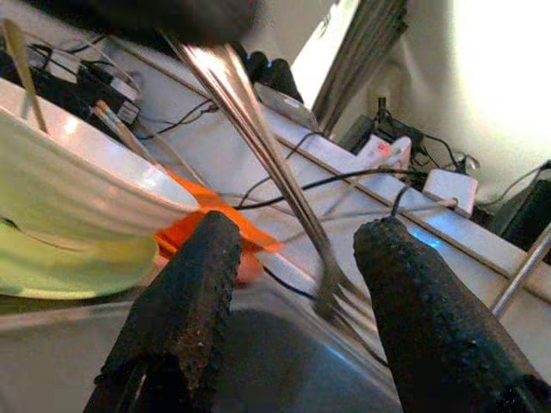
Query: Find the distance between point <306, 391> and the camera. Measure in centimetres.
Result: It's 42.5 centimetres away.
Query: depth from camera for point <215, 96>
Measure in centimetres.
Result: Estimated at 8.6 centimetres.
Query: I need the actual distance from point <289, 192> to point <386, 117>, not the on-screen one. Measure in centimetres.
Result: Close to 57.0 centimetres.
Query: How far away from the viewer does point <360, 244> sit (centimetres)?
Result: 9.8 centimetres from the camera.
